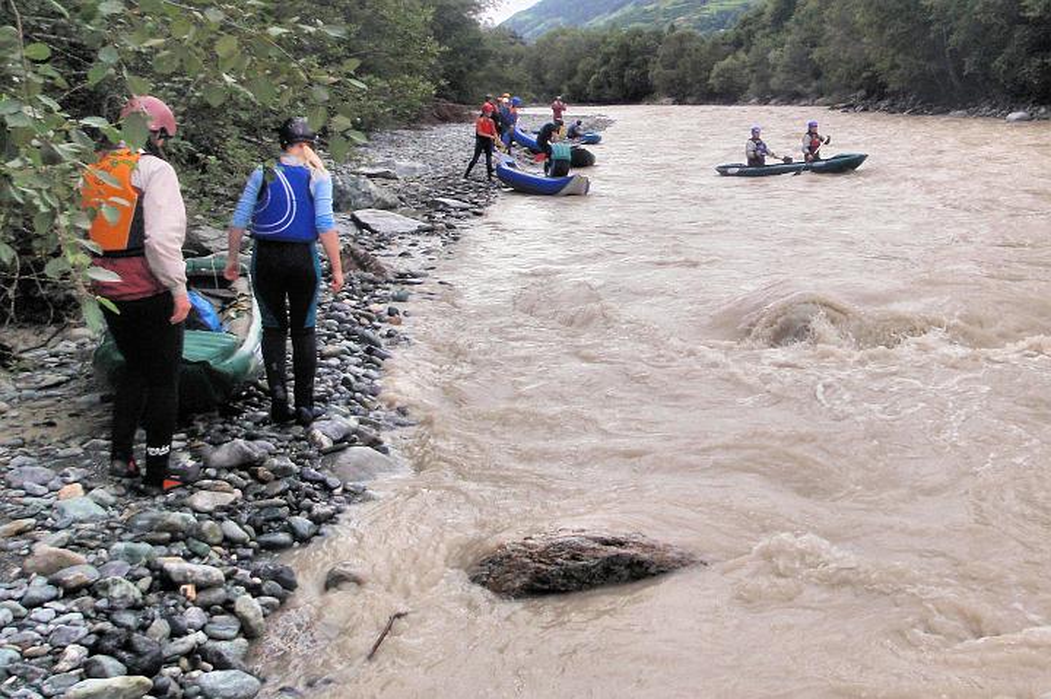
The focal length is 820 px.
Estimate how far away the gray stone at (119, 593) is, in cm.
346.5
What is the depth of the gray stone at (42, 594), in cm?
336.9
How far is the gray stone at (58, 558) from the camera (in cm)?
356.2
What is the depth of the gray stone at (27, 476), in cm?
432.4
